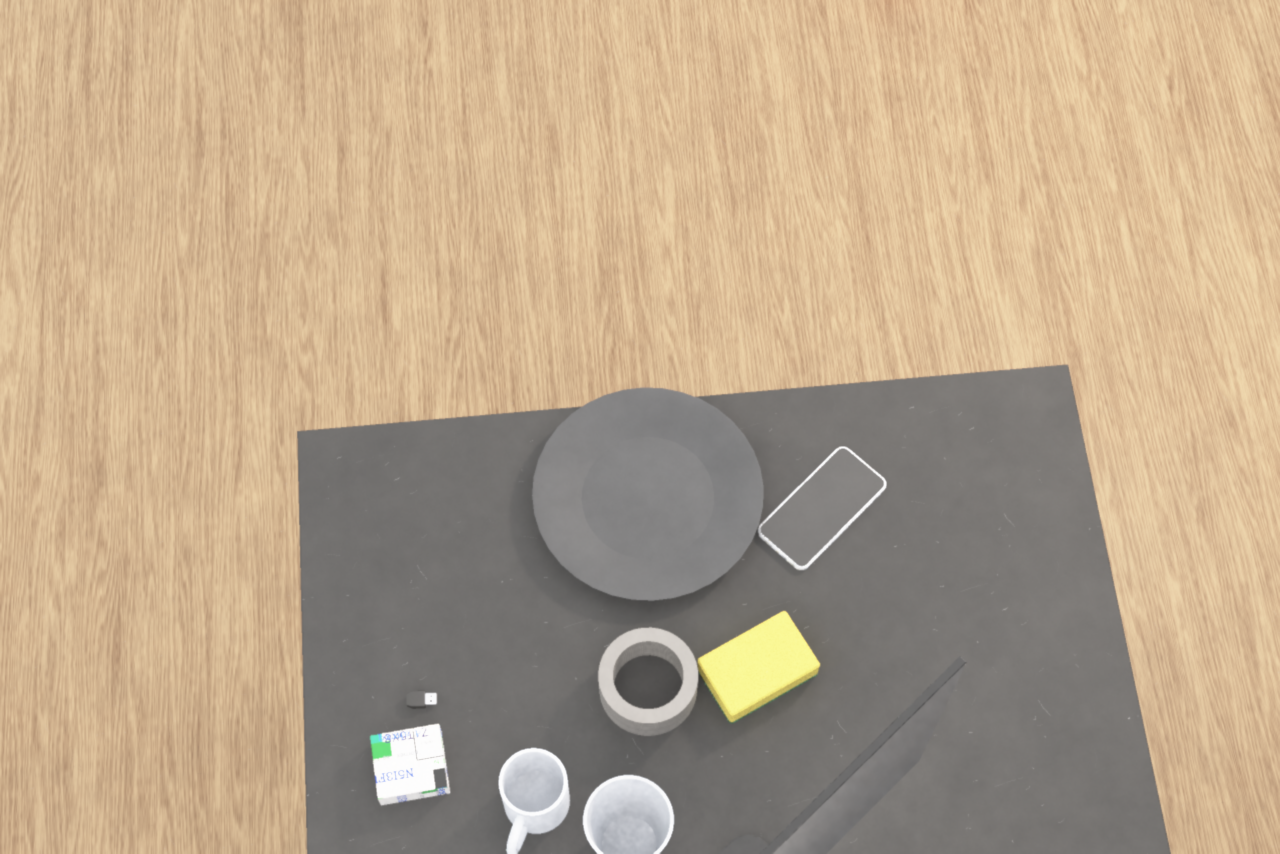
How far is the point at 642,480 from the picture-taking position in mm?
2228

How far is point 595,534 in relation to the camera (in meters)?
2.200

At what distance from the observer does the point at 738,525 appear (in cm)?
219.2

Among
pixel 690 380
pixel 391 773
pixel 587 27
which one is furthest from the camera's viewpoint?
pixel 587 27

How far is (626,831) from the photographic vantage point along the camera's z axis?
6.751 ft

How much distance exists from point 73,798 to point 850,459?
1.340m

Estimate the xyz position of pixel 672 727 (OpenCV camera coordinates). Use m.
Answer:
(0.035, 0.324, 2.101)

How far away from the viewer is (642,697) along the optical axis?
212.4 cm

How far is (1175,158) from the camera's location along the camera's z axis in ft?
10.891

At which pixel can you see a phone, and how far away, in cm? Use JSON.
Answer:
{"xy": [821, 508], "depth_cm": 220.8}

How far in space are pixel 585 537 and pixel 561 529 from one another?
0.029m

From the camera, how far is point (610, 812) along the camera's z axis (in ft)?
6.682

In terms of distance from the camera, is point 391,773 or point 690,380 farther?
point 690,380

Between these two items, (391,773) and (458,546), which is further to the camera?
(458,546)

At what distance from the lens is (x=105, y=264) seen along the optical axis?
323.7 centimetres

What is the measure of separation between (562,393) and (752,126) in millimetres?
601

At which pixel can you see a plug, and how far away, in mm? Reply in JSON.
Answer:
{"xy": [420, 699], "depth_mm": 2112}

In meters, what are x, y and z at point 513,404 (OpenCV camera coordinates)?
(-0.203, -0.036, 3.126)

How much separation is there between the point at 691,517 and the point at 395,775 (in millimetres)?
440
